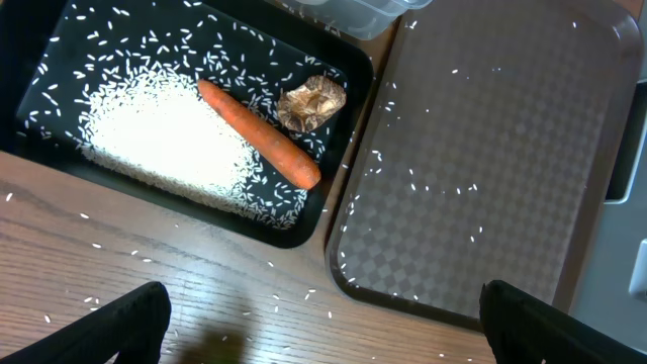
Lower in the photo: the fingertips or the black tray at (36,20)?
the fingertips
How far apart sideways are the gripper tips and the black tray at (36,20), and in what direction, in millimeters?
left: 227
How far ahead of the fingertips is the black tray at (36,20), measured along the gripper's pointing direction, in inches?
8.5
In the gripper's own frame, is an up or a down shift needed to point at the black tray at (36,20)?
up
